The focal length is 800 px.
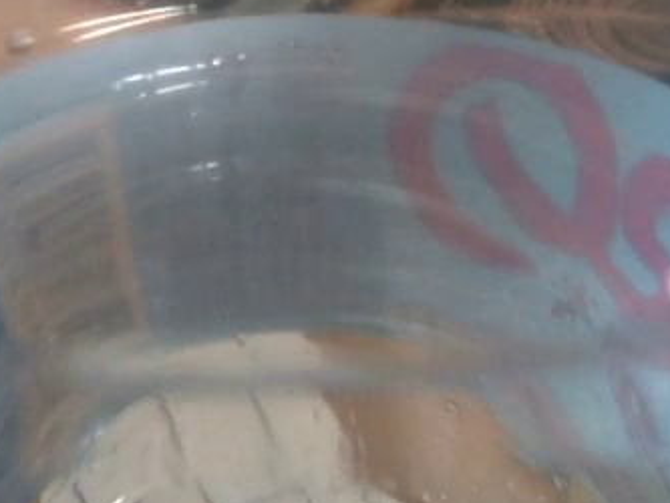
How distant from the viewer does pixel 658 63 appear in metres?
0.652

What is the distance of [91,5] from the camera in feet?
2.204

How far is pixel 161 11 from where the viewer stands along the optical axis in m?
0.733

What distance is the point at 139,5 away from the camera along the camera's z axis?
71.0 cm

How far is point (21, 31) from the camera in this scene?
25.48 inches
